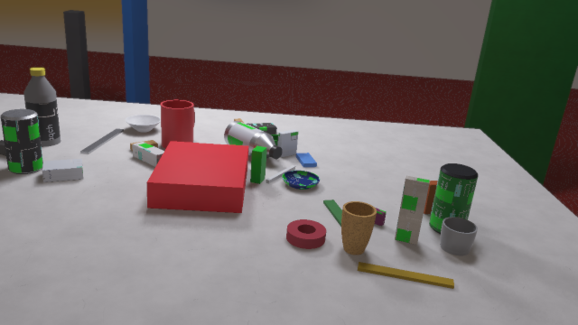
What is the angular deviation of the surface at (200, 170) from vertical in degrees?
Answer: around 90°
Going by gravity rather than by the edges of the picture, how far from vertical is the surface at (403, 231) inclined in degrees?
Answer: around 0°
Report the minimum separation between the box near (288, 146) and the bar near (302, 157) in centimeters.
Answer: around 1.2 cm
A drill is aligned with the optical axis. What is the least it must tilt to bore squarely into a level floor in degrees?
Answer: around 68°
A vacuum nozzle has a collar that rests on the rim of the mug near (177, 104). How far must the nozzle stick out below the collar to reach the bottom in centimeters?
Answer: around 9.9 cm
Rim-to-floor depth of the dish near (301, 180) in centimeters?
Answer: around 1.2 cm
